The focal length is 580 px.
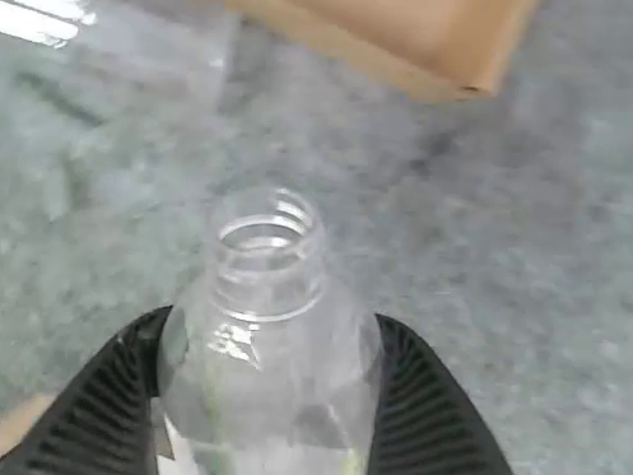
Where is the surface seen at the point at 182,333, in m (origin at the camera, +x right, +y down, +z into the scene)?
(-0.027, 0.020, 0.117)

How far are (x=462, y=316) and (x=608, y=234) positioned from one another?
0.244 feet

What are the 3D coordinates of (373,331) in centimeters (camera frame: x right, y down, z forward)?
(1.2, 1.9, 12.1)

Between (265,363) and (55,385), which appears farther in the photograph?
(55,385)

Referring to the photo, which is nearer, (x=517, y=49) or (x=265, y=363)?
(x=265, y=363)

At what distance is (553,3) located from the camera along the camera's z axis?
0.25 meters

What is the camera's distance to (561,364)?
0.28 meters

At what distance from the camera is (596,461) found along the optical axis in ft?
0.95

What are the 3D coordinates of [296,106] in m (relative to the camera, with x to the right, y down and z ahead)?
(-0.008, -0.054, 0.238)

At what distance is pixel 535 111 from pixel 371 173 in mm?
75

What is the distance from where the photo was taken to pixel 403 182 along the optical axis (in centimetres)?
24.8

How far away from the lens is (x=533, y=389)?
10.87 inches

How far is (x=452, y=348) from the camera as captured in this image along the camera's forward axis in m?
0.27

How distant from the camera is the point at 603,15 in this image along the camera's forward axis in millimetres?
258

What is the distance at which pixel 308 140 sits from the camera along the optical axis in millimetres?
240

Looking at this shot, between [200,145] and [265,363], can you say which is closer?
[265,363]

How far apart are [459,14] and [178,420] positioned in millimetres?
198

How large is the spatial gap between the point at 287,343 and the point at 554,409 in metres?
0.21

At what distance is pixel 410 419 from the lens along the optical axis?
0.10m

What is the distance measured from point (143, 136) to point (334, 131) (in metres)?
0.08

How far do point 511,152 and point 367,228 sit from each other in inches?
2.74
